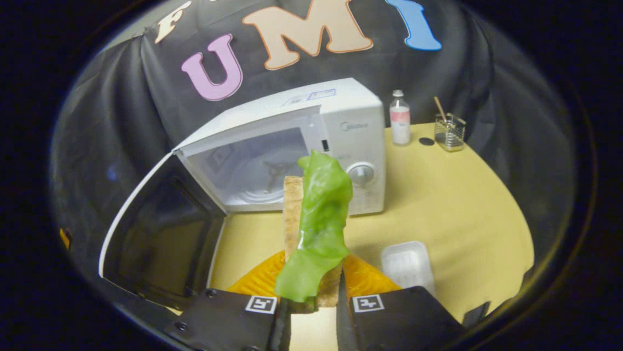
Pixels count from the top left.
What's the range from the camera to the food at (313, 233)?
About 94 mm
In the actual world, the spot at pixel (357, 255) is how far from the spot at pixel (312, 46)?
About 588 mm
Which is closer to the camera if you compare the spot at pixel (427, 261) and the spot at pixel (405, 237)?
The spot at pixel (427, 261)
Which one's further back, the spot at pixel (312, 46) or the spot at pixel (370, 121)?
The spot at pixel (312, 46)
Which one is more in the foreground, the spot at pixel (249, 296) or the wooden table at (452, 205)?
The spot at pixel (249, 296)
